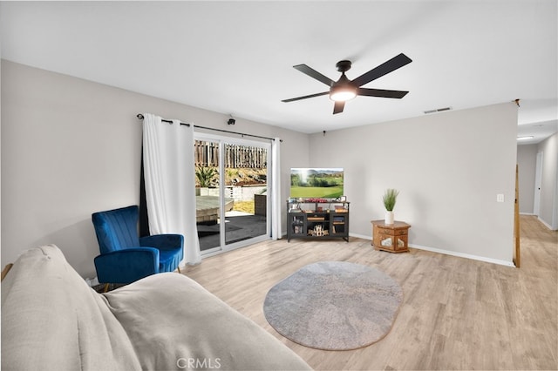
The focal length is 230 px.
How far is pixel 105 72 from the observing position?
2.46 metres

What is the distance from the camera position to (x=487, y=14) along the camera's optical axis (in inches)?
63.4

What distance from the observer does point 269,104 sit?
11.6 ft

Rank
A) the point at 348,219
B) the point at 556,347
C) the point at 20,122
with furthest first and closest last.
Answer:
the point at 348,219 → the point at 20,122 → the point at 556,347

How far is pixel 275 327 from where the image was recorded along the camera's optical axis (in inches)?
81.7

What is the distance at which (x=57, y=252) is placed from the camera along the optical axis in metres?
1.29

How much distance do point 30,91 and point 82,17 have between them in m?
1.30

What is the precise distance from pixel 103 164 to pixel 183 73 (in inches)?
57.5

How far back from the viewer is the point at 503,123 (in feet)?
11.4

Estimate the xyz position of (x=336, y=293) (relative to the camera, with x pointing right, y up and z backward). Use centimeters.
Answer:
(67, -124, -266)

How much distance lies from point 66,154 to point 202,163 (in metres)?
1.73

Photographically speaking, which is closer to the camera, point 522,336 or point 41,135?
point 522,336

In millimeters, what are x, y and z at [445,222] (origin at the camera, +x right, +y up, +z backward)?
(2892, -642, -4016)

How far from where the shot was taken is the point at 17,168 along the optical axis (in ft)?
7.36

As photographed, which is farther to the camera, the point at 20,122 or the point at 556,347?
the point at 20,122

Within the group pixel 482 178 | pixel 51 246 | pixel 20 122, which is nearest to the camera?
pixel 51 246

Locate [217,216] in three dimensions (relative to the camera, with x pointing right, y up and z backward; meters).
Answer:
(-1.11, -0.56, -4.18)

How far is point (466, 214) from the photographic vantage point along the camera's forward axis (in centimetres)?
383

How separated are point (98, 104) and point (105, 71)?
1.56 ft

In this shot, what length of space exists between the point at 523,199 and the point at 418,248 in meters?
6.07

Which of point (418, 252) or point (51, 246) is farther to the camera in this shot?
point (418, 252)

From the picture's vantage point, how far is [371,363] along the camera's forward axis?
5.55 ft

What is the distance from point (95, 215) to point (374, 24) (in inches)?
121
